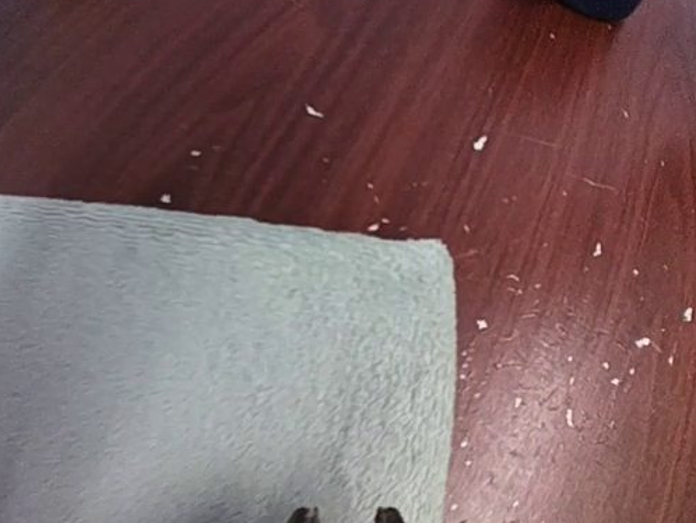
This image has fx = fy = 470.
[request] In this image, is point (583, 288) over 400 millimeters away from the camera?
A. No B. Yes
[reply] A.
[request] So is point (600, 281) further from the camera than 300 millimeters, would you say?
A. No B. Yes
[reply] A.
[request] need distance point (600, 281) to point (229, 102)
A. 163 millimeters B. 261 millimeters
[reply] A.
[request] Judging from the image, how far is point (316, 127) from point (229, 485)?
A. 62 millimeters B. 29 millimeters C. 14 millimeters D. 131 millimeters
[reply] D.
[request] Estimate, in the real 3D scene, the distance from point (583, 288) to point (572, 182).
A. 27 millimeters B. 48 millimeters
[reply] B.
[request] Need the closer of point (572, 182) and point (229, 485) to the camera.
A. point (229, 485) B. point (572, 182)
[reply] A.
